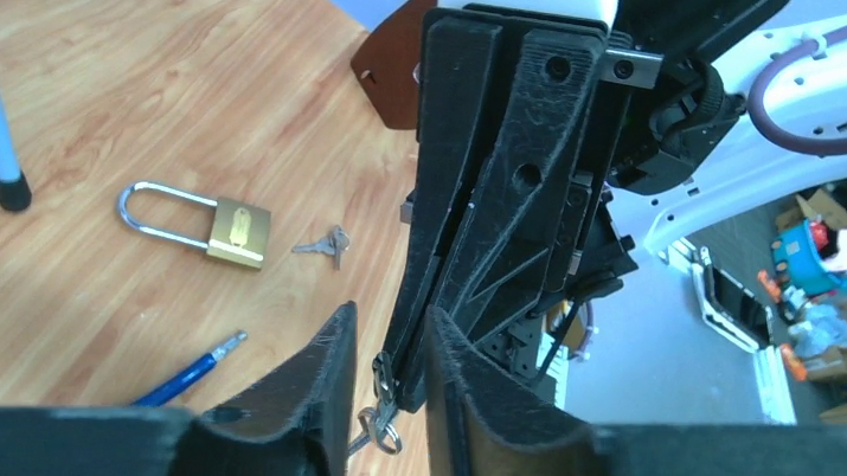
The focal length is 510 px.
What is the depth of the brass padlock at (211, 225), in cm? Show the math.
True size ≈ 11.4 cm
Edge pixels: (117, 201), (266, 240)
Apparent size = √((266 - 117)² + (240 - 201)²) = 154 px
Distance = focal length × true size / apparent size = 510 × 11.4 / 154 = 37.8 cm
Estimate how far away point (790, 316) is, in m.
3.425
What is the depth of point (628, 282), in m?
0.714
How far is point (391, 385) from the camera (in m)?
0.159
